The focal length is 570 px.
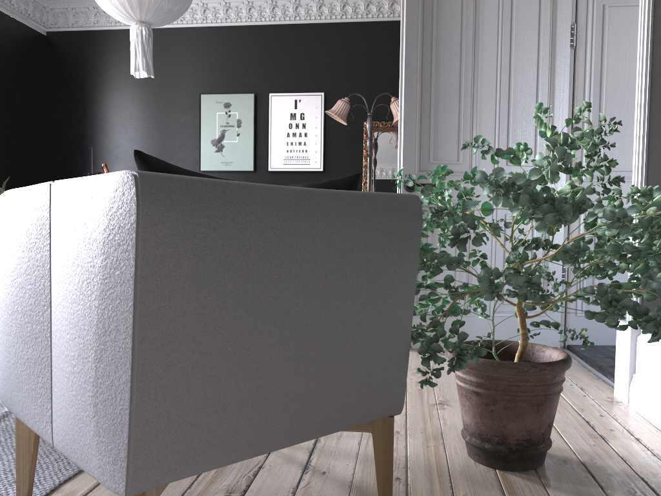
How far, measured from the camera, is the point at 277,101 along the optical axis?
7810 mm

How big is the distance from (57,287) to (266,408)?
47cm

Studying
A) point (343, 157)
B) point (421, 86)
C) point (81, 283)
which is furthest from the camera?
point (343, 157)

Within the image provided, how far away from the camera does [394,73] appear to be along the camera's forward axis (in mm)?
7646

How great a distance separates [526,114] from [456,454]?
7.87ft

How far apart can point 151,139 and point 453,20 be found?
18.8 feet

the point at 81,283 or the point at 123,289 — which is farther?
the point at 81,283

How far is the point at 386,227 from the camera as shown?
1.27m

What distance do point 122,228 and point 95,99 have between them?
8206 millimetres

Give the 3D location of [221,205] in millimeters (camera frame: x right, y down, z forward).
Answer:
(-189, -94, 991)

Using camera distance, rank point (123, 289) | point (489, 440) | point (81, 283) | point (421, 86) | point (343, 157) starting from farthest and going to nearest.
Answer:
1. point (343, 157)
2. point (421, 86)
3. point (489, 440)
4. point (81, 283)
5. point (123, 289)

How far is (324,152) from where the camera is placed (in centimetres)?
777

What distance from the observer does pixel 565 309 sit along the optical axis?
3.64 m

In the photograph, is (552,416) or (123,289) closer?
(123,289)

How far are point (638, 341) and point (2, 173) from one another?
7.63m

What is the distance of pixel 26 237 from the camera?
48.4 inches

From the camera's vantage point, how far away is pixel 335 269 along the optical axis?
3.82ft

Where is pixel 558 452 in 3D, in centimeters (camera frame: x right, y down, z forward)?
(74, 63, 187)

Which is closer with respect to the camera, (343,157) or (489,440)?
(489,440)

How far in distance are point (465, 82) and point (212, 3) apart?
5.60 m

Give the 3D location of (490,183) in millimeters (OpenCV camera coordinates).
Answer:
(337, -160, 1207)

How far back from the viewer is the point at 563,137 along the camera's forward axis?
1.21 meters

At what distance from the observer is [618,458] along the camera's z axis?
6.00ft
